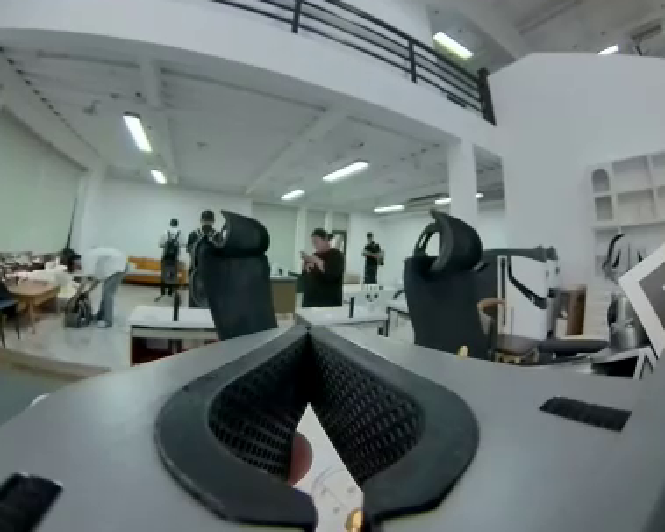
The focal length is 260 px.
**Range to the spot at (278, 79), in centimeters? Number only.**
168

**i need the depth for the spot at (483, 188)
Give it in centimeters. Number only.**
504

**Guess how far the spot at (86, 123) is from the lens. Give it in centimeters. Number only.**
253

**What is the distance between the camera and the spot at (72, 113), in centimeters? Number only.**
221

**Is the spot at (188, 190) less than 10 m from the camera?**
Yes

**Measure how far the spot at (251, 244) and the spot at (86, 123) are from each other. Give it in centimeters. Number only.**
401

